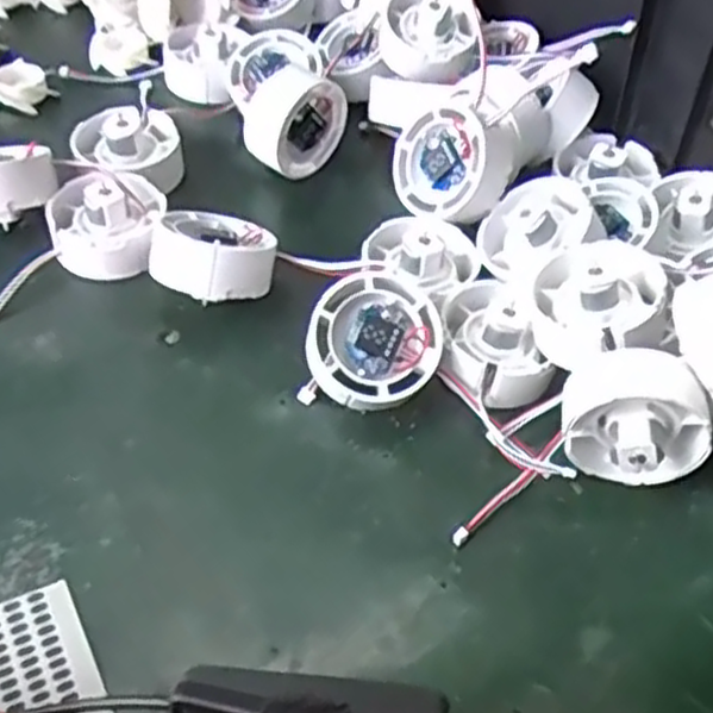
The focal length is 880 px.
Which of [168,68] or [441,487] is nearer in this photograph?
[441,487]

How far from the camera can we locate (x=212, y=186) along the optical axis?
21.47 inches

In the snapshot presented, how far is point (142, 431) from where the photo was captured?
0.362 metres

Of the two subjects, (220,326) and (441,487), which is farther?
(220,326)

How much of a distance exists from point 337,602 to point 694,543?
13.7cm

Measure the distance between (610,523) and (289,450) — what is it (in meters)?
0.130

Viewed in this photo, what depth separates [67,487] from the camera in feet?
1.120

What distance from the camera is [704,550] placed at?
33.1 centimetres

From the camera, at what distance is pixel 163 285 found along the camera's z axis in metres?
0.397

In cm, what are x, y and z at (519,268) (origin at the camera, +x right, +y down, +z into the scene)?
(7.5, -4.0, 40.1)

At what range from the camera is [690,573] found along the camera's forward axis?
1.053 feet

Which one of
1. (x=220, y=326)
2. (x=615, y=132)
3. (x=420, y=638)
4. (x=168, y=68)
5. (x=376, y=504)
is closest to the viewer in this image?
(x=420, y=638)

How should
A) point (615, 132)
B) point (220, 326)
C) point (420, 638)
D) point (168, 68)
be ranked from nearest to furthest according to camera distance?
point (420, 638), point (220, 326), point (615, 132), point (168, 68)

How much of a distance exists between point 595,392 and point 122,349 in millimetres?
203

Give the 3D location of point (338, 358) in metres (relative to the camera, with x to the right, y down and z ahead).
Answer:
(-0.007, 0.001, 0.356)

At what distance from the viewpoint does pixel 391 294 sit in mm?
363

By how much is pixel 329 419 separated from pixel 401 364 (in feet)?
0.132

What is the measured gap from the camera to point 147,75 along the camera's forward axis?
53.6 centimetres

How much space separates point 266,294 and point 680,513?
201mm

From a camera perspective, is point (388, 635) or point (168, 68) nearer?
point (388, 635)

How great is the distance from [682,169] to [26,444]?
13.29 inches

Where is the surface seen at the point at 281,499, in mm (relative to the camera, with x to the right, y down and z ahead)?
(-29, 56, 344)

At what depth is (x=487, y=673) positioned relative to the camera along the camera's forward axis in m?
0.290
